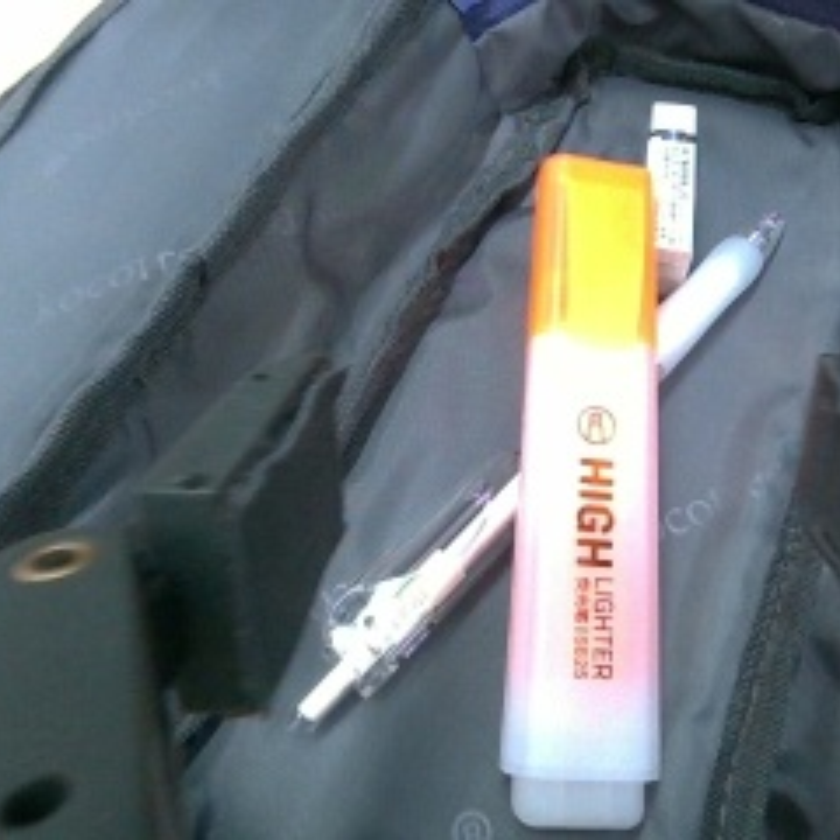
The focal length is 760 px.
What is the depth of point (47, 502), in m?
0.12
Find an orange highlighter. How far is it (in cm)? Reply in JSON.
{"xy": [579, 740], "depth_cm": 11.9}
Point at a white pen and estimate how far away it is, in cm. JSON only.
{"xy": [372, 638], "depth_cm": 13.6}
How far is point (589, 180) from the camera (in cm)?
15.3
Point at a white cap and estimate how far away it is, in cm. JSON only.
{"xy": [670, 117], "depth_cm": 17.6}
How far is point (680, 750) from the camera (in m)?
0.13
